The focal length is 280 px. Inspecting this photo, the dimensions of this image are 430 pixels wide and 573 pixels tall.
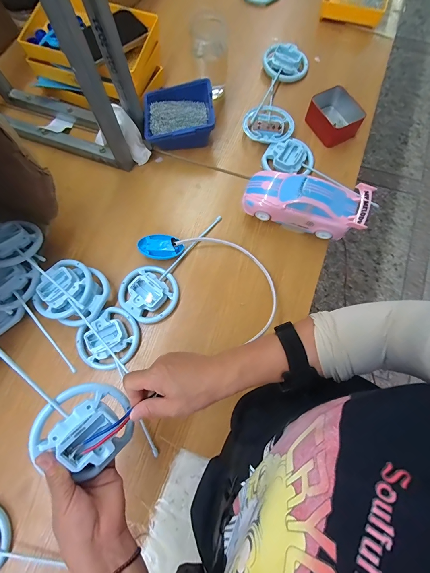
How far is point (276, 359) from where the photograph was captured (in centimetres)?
30.1

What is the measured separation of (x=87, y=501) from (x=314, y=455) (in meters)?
0.267

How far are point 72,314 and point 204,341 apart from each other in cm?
23.1

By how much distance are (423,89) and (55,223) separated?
160.1 cm

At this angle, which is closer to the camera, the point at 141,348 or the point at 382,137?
the point at 141,348

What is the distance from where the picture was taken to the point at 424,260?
122.5 centimetres

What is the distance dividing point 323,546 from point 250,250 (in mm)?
432

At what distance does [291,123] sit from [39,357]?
64.8 cm

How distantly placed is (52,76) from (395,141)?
1.375 meters

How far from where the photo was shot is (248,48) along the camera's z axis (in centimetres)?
67.4

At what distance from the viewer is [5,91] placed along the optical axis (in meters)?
0.600

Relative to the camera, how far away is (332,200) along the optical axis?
0.451 metres

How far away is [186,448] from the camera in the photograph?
0.443 metres

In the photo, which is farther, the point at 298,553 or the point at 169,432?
the point at 169,432

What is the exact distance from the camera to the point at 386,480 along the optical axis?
0.127 m

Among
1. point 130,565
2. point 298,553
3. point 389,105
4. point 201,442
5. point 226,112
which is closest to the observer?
point 298,553

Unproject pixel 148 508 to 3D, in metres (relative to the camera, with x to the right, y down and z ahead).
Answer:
(-0.101, 0.338, 0.423)

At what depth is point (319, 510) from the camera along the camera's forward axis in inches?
5.44

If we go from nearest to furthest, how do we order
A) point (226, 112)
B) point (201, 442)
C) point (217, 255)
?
point (201, 442)
point (217, 255)
point (226, 112)

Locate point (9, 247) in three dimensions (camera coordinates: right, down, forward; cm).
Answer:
(-34.4, -6.6, 46.5)

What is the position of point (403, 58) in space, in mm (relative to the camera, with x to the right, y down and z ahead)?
(838, -1014, 1237)

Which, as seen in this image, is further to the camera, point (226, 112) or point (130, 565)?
point (226, 112)

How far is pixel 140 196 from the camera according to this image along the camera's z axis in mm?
568
